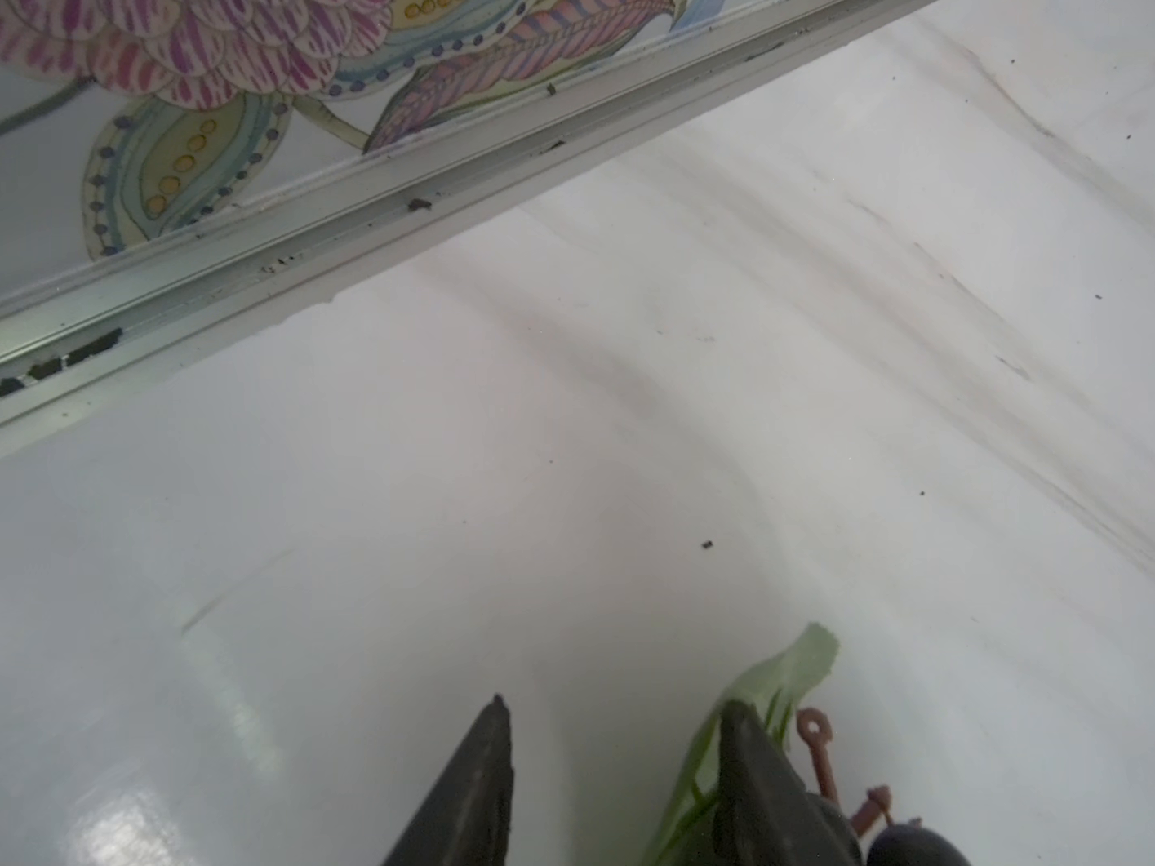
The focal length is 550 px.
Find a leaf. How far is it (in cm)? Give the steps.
Pixel: (171, 163)
Endpoints: (157, 99), (205, 215)
Size in pixels = sqrt((205 - 157)**2 + (215 - 99)**2) = 126 px
Physical size ~ 3.6 cm
Distance = focal length * physical size / size in pixels = 550 * 3.6 / 126 = 15.7 cm
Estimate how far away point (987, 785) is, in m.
0.152
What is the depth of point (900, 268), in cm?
18.3
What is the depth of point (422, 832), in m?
0.067
